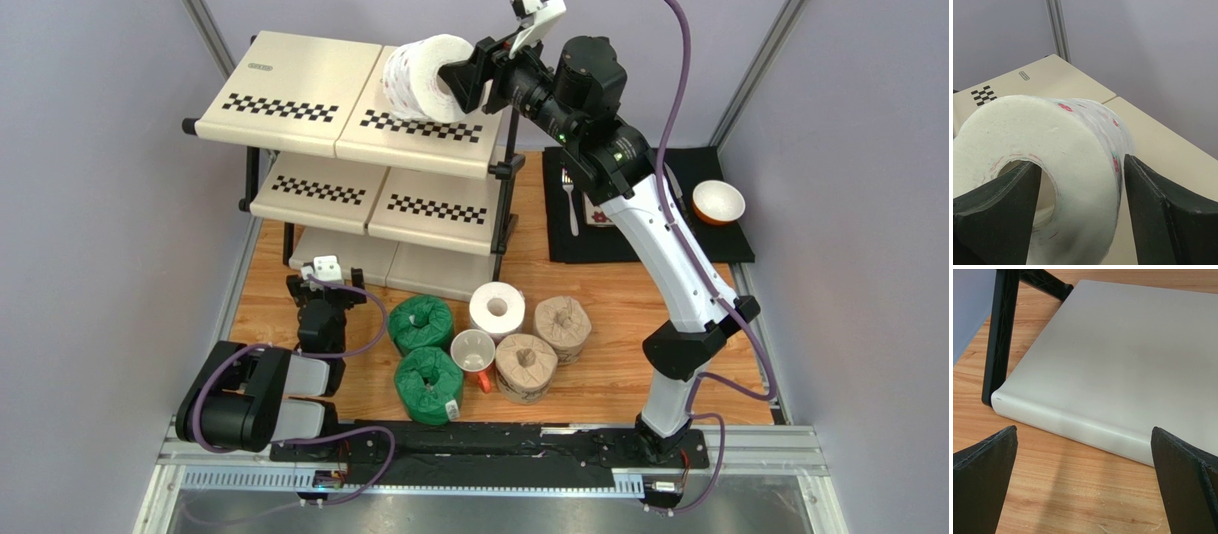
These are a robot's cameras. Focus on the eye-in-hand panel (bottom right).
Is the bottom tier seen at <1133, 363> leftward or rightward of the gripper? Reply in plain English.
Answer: To bring the tool in line with the bottom tier seen at <1133, 363>, nudge it right.
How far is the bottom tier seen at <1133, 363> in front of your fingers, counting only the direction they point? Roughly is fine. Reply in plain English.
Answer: For the fingertips to be even with the bottom tier seen at <1133, 363>, the arm must advance 12 centimeters.
